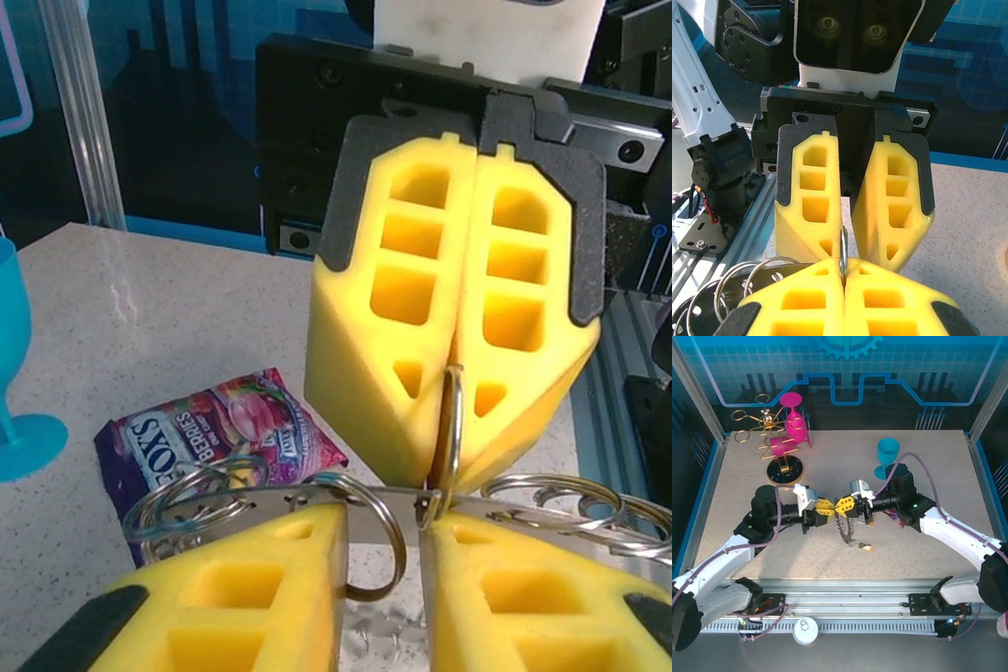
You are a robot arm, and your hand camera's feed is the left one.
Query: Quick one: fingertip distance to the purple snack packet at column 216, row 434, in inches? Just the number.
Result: 13.8
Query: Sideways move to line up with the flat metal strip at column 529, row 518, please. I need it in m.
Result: right: 0.023
